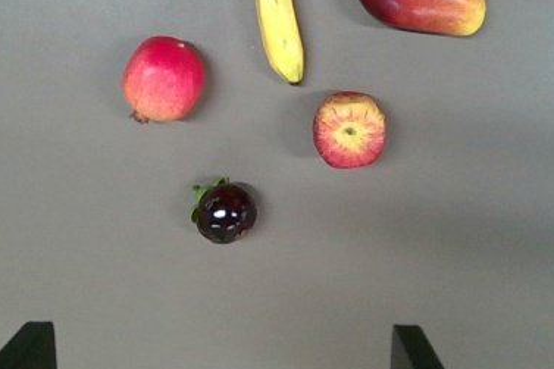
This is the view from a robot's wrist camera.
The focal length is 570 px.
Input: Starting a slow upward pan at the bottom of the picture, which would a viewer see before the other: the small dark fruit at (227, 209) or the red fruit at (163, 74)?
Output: the small dark fruit
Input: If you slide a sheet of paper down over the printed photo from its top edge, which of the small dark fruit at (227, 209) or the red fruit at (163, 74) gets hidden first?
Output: the red fruit
